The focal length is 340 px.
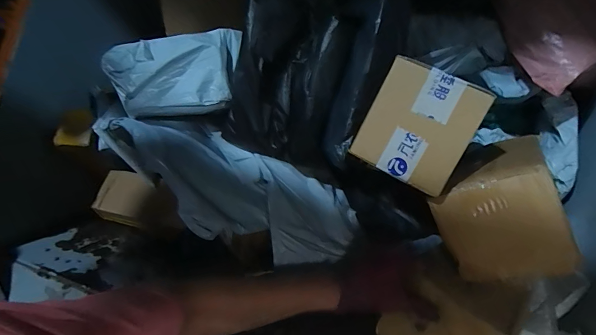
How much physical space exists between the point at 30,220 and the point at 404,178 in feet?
2.455

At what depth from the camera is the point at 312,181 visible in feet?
2.064

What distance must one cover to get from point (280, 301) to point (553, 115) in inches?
22.73

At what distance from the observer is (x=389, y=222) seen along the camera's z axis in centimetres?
61.4

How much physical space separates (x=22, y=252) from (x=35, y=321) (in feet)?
1.745

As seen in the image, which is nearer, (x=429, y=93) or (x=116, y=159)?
(x=429, y=93)

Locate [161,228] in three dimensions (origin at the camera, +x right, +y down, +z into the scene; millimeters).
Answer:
(-287, 127, 717)

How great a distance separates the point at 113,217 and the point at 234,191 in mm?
347

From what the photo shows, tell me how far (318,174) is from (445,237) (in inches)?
10.05

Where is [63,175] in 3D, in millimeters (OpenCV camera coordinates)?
(-497, 17, 723)

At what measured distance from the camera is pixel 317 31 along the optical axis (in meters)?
0.567

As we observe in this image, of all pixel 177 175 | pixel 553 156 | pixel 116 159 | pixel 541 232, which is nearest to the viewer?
pixel 541 232

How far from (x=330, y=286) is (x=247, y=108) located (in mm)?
305

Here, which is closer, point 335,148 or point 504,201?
point 504,201

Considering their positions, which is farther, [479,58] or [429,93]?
[479,58]

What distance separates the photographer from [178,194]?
0.488 meters

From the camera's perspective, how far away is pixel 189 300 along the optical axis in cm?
40.4

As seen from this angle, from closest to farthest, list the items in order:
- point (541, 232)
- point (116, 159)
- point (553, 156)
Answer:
point (541, 232) < point (553, 156) < point (116, 159)

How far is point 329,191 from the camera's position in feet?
2.071

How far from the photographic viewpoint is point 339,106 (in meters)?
0.526

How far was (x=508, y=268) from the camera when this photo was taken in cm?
44.0

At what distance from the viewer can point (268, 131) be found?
57.9cm

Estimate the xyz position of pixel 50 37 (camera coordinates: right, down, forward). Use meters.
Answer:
(-0.587, -0.309, 0.810)
